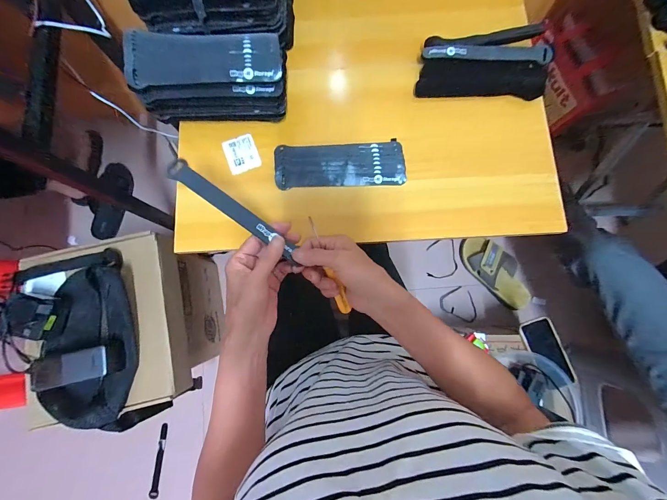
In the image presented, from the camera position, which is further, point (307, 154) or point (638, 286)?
point (638, 286)

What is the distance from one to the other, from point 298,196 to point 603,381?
0.919 m

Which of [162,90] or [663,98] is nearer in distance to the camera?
[162,90]

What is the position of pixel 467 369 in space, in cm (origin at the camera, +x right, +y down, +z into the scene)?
(14.5, 13.0, 31.2)

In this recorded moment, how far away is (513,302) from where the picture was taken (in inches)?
33.90

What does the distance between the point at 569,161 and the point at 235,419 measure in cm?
106.9

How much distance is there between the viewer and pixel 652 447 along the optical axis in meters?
0.643

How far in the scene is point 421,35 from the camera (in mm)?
458

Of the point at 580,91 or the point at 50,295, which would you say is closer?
the point at 50,295

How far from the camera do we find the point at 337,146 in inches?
18.09

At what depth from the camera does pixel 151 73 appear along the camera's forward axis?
38.3cm

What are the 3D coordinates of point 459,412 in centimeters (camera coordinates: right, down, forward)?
(10.7, 13.8, 24.4)

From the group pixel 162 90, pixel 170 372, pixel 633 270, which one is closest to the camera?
pixel 162 90

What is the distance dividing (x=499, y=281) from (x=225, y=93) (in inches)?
34.14

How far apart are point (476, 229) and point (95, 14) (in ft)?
2.883

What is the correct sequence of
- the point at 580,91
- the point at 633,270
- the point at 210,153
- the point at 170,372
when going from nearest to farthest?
the point at 210,153, the point at 170,372, the point at 633,270, the point at 580,91

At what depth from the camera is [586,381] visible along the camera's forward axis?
80.0cm

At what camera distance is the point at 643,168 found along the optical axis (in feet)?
2.752

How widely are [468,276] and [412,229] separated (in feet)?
1.865

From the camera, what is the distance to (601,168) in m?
0.787

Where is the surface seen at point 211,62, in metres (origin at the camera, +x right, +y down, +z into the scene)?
(-0.164, -0.253, 0.387)

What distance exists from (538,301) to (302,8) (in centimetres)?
96.5

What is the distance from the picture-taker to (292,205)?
0.440 m
